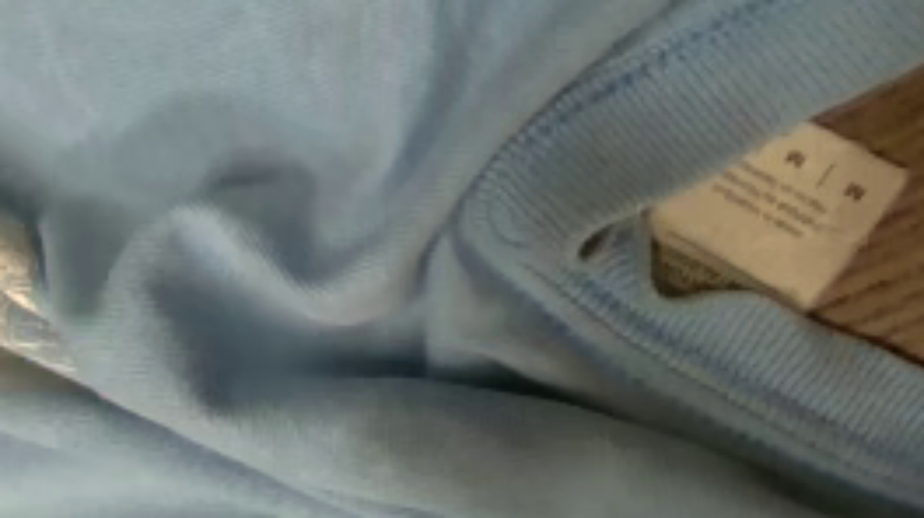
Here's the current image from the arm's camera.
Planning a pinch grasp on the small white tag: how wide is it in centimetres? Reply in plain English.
That'd be about 2.3 centimetres.
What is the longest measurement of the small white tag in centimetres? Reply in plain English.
3.4 centimetres or so.
